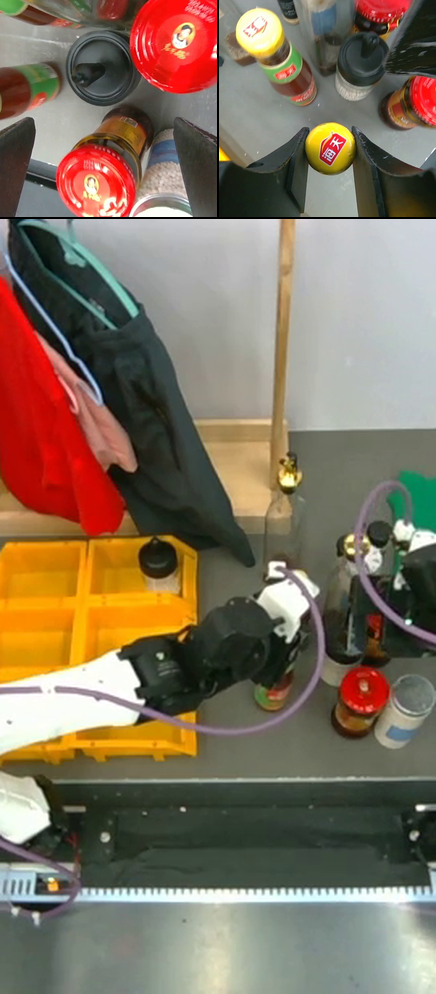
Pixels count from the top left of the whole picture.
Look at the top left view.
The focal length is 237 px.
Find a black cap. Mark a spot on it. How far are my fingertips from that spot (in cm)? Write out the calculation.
Where the fingertips would meet: pixel (103, 122), depth ≈ 14.9 cm
Black cap: pixel (101, 72), depth ≈ 17.3 cm
Forward = object depth − fingertip depth = 17.3 − 14.9 = 2.4 cm
Right of the fingertips ≈ -0.3 cm
Down from the fingertips ≈ -3.3 cm
Total distance = √(forward² + right² + down²) = √(2.4² + (-0.3)² + (-3.3)²) = 4.1 cm
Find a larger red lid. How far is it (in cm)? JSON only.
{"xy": [186, 37], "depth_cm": 14.1}
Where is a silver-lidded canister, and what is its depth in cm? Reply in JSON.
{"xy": [164, 211], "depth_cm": 15.4}
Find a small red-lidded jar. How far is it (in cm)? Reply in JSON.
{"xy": [96, 185], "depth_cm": 17.9}
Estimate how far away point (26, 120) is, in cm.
13.6
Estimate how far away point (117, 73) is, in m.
0.18
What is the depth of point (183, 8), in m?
0.14
